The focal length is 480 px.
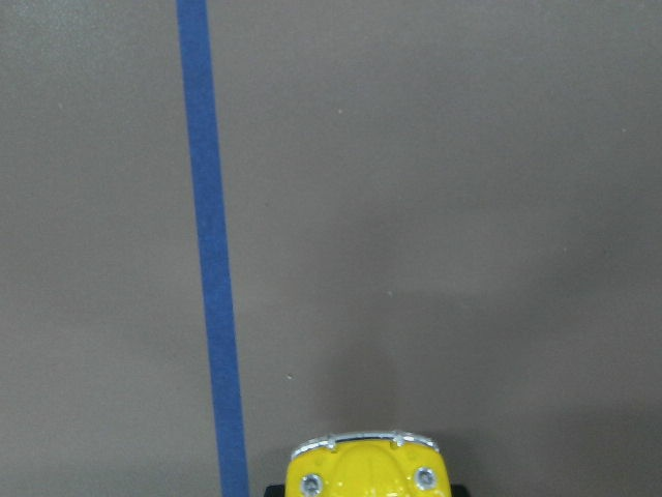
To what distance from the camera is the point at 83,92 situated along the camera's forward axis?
16.7 cm

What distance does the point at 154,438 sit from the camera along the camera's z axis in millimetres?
179

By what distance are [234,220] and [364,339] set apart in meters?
0.065

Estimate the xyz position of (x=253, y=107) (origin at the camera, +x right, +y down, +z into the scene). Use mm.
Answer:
(-27, -51, 170)

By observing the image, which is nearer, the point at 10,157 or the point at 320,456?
the point at 320,456

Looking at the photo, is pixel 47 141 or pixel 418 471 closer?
pixel 418 471

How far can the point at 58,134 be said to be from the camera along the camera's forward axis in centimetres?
16.8

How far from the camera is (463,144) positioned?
0.569 feet

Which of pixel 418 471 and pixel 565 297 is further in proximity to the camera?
pixel 565 297

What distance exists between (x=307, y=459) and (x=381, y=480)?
2.2 centimetres

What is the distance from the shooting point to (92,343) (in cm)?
17.5

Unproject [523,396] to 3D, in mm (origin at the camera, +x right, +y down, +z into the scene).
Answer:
(73, 55, 183)

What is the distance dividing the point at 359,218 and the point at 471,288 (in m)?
0.049

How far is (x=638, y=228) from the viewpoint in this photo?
178 millimetres

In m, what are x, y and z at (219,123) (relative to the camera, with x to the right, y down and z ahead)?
(-0.039, -0.045, 0.170)

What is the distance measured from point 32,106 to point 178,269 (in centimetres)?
7.6

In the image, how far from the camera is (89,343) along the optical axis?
0.574 feet

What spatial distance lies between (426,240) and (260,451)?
0.101m

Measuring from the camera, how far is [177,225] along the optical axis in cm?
17.2

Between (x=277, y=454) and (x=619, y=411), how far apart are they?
132 millimetres

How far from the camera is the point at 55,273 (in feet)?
0.566
